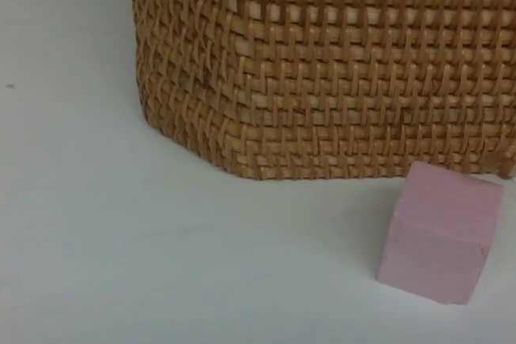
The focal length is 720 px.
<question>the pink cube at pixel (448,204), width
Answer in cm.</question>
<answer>3.4 centimetres.</answer>
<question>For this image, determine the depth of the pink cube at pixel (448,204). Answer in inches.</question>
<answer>9.9 inches.</answer>
